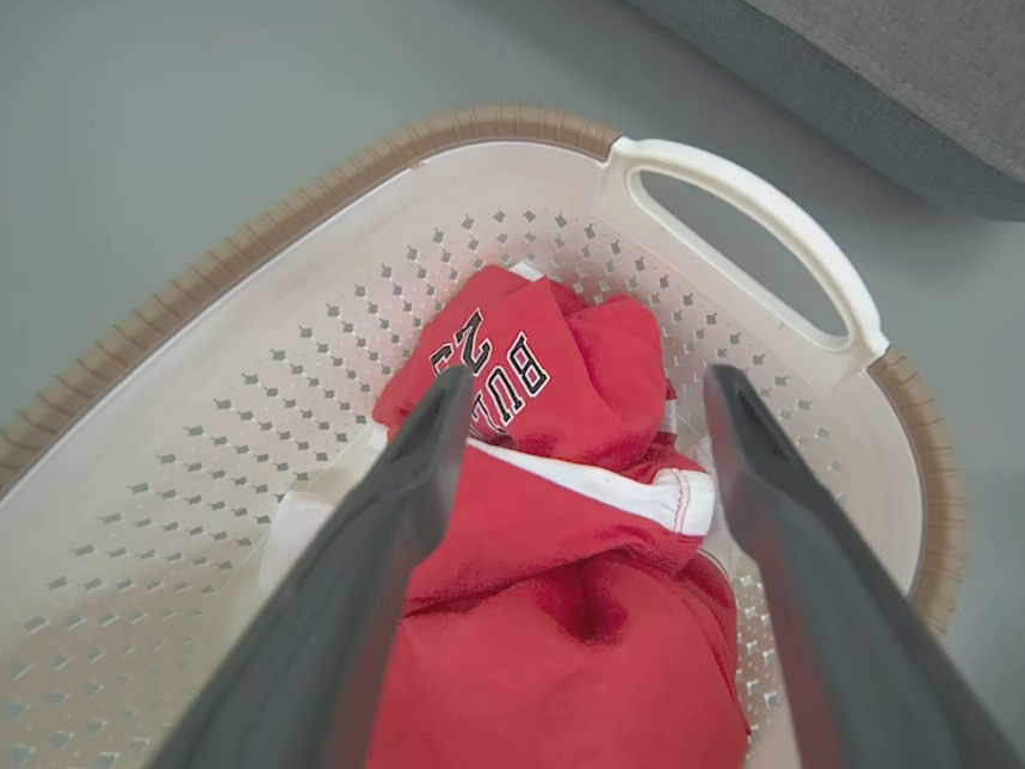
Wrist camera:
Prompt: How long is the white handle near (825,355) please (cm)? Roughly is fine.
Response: 11 cm end to end.

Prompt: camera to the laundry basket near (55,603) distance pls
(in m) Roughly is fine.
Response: It's about 0.19 m away.

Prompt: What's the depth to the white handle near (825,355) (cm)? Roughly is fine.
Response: About 20 cm.

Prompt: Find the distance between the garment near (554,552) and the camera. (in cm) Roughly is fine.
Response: Close to 18 cm.

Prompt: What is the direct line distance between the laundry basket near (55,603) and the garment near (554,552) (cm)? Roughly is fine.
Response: Estimated: 17 cm.

